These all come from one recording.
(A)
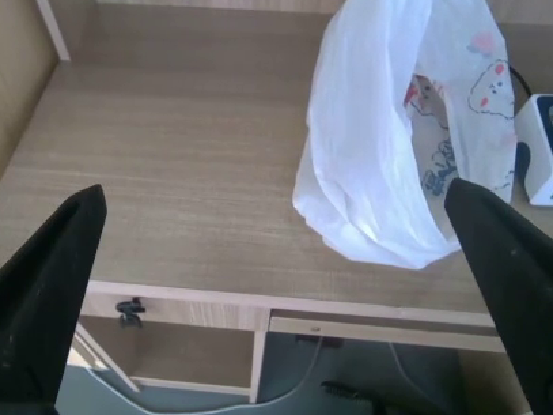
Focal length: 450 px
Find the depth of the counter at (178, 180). 485mm.
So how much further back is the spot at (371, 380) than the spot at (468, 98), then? 530mm.
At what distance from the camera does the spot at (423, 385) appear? 1064mm.
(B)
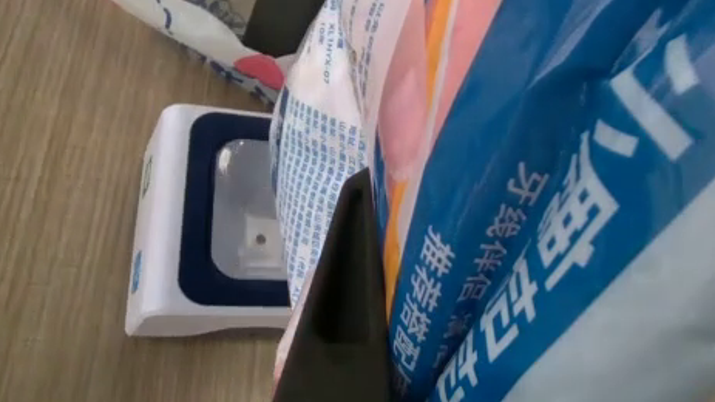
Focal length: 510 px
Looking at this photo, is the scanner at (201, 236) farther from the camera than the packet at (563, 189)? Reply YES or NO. YES.
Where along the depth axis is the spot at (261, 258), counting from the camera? 225mm.
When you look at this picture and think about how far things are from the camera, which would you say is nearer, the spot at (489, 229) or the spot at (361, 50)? The spot at (489, 229).
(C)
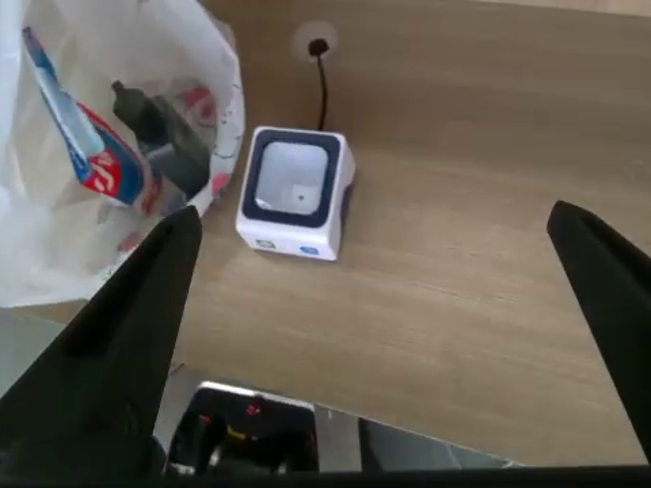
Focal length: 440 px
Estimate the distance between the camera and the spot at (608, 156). 434mm.
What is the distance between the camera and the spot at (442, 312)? 410mm.
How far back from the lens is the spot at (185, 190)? 484mm.
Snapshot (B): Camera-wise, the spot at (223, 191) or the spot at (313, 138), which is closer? The spot at (313, 138).
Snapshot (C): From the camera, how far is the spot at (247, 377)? 416mm.
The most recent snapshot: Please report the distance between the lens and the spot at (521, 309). 402mm.
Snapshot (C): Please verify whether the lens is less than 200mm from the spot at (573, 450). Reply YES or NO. NO.
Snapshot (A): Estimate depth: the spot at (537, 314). 95mm.
